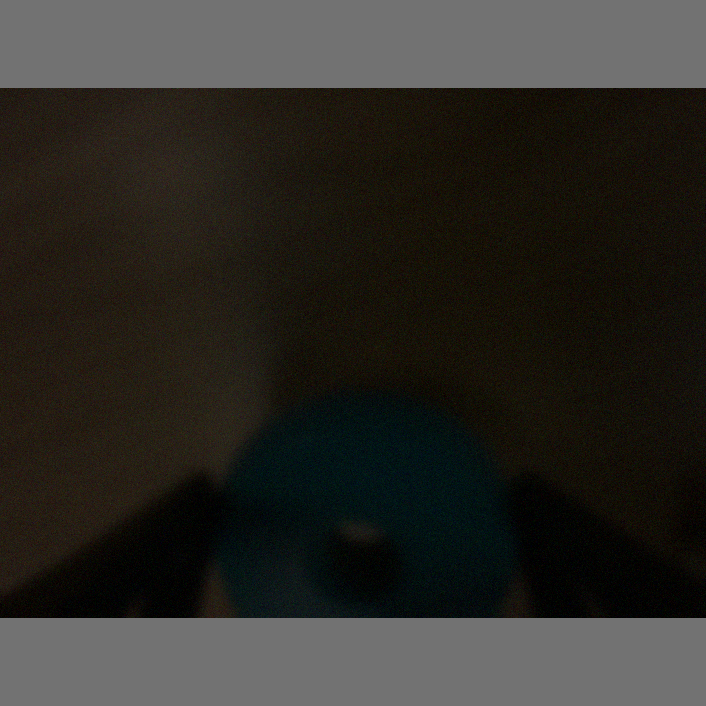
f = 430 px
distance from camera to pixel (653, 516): 12.4 centimeters
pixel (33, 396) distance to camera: 12.4 centimeters
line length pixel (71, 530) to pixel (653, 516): 17.8 centimeters
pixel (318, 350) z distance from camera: 11.7 centimeters
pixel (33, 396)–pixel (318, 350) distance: 8.5 centimeters
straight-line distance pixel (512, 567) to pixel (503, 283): 6.5 centimeters
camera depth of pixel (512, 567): 7.9 centimeters
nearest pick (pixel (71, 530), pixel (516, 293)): pixel (516, 293)
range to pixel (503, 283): 11.0 centimeters
